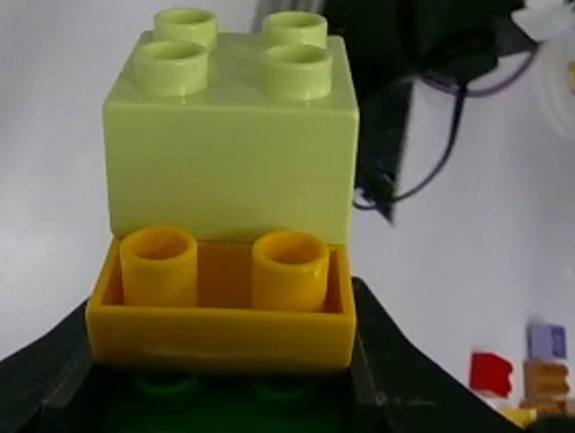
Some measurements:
the point at <297, 112> or the point at <504, 326> nearer camera: The point at <297, 112>
the point at <322, 116> to the point at <389, 328> straight line: 1.4 inches
3D distance between the point at <504, 326> and the point at <297, 112>: 26.0 inches
farthest of the point at <450, 208> and the point at <389, 328>: The point at <450, 208>
Euclidean distance the point at <450, 208> to the point at <342, 360>: 23.3 inches
distance from camera to the point at <322, 116>: 3.9 inches
sensor-to-point at <66, 64> distance: 16.6 inches
the point at <342, 360> distance from viewpoint: 4.0 inches
